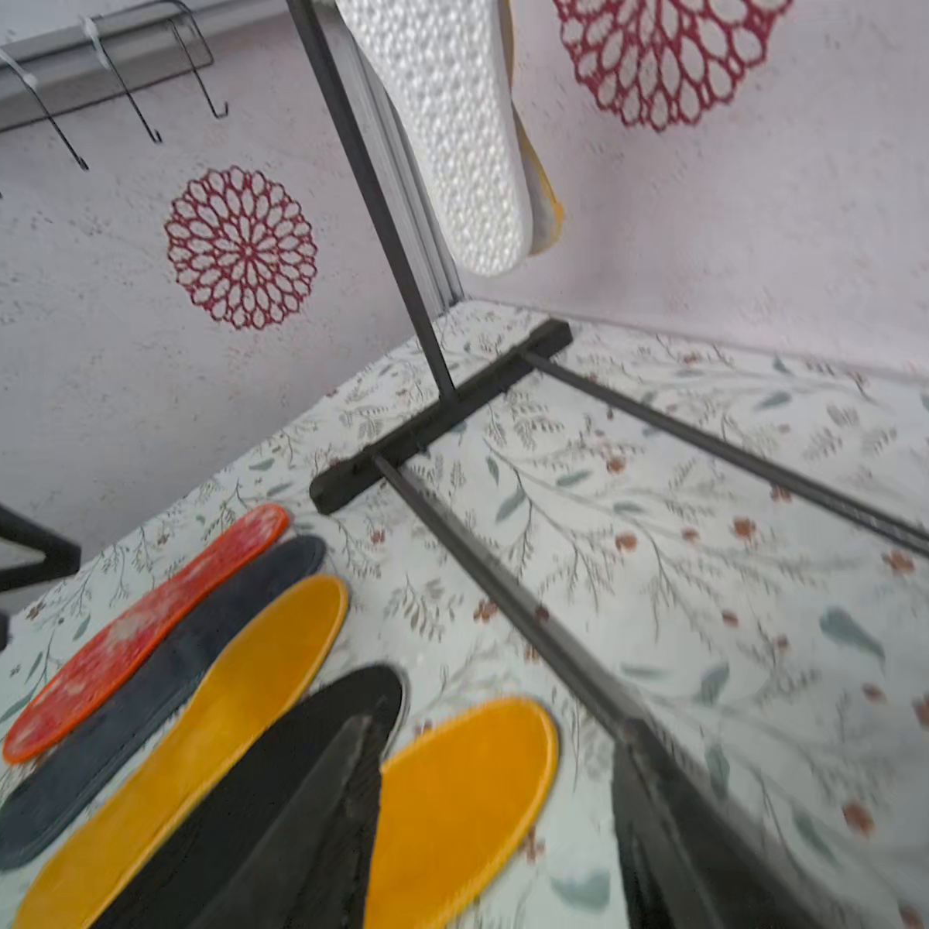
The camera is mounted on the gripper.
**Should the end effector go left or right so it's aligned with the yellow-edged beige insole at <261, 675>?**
Left

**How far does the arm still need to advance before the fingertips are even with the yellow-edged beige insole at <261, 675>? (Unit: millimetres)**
192 millimetres

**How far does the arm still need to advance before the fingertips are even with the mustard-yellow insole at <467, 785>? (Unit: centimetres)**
10.8 centimetres

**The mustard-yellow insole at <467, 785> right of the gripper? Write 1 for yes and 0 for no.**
0

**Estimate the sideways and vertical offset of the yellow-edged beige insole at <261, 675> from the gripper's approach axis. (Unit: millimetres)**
163 millimetres to the left, 197 millimetres down

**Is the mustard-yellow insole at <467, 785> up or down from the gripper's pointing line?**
Down

